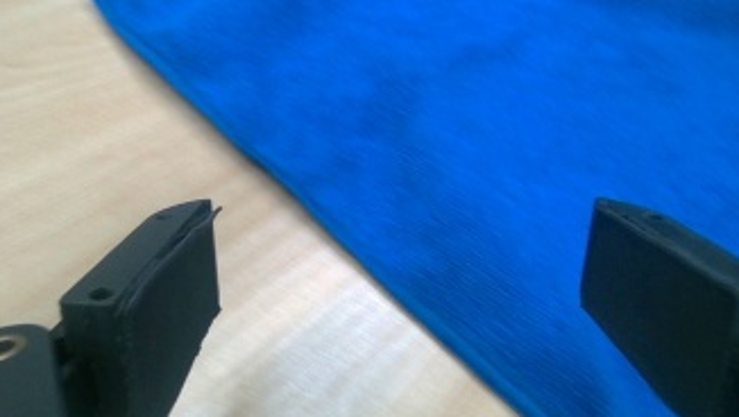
<question>The spot at (230, 232) — depth? (Unit: mm) Return JSON.</question>
<answer>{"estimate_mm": 156}</answer>
<question>Of the spot at (257, 46) and the spot at (277, 325), which has the smaller depth? Return JSON.</question>
<answer>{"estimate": "spot at (277, 325)"}</answer>
<question>what is distance of the spot at (234, 309) to the camera
(Unit: mm) Return JSON.</question>
<answer>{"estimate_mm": 142}</answer>
<question>Range to the spot at (717, 139)? (Unit: mm) Return JSON.</question>
<answer>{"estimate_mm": 202}</answer>
<question>Which one is less deep in the scene, the spot at (728, 98) or the spot at (51, 218)? Return JSON.</question>
<answer>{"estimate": "spot at (51, 218)"}</answer>
<question>what is distance between the spot at (717, 139) and the spot at (257, 46)
(Unit: mm) Return JSON.</question>
<answer>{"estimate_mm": 190}</answer>
<question>The spot at (728, 98) is how far from the spot at (234, 309)? (Unit: mm) Return JSON.</question>
<answer>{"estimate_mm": 224}</answer>
